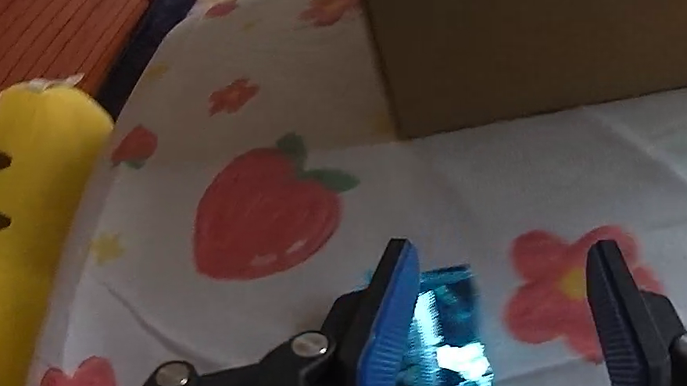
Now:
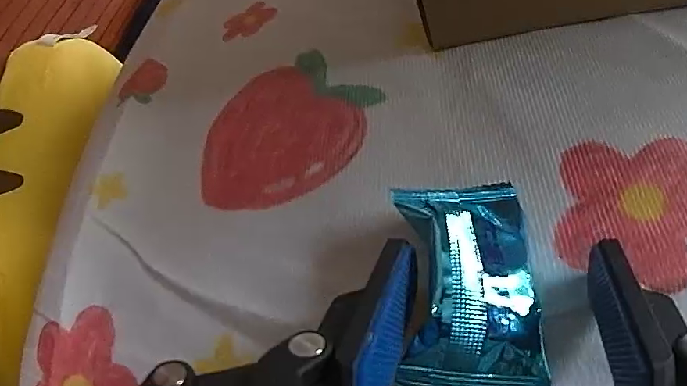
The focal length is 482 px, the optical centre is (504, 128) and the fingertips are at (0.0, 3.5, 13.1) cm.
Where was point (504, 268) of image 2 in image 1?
[460, 341]
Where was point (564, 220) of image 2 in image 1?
[512, 299]
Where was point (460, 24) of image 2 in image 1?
[426, 118]
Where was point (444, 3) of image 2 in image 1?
[410, 101]
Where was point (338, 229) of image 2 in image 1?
[317, 302]
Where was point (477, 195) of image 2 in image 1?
[437, 277]
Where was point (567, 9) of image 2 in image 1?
[522, 103]
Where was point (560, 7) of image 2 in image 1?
[516, 101]
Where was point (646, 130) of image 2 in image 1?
[589, 219]
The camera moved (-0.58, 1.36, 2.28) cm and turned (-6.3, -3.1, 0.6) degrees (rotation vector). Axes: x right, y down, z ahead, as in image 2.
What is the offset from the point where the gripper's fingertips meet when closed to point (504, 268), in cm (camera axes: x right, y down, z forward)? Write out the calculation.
Same point in image 1: (460, 341)
Lens distortion: too large to triangulate
Depth ~ 11.7 cm
Right of the camera = (x - centre x) * depth / focal length = (504 - 504) * 11.7 / 482 = 0.0 cm
Down from the camera = (y - centre y) * depth / focal length = (268 - 128) * 11.7 / 482 = 3.4 cm
Offset = (right, down, depth) - fingertips = (0.0, 3.4, 11.7) - (0.0, 3.5, 13.1) = (0.0, -0.1, -1.4) cm
Between the fingers? yes
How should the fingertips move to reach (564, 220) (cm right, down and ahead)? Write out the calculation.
Same point in image 1: (512, 299)
Lens distortion: small
Without the rotation = (512, 299) rotated by (6.3, 3.1, -0.6) degrees = (539, 241)
Shift in x = 539 - 564 = -25 px
Pixels from centre = 539 - 504 = 35 px
Depth = (focal length * move right - pixels from centre * move ahead) / shift = (482 * (-0.58) - 35 * 2.28) / (-25) = (-279.56 - 79.8) / (-25) = -359.36 / (-25) = 14.4 cm
Right of the camera = (x - centre x) * depth / focal length = (564 - 504) * 14.4 / 482 = 1.8 cm
Down from the camera = (y - centre y) * depth / focal length = (220 - 128) * 14.4 / 482 = 2.7 cm
Offset = (right, down, depth) - fingertips = (1.8, 2.7, 14.4) - (0.0, 3.5, 13.1) = (1.8, -0.8, 1.3) cm
Between the fingers? maybe
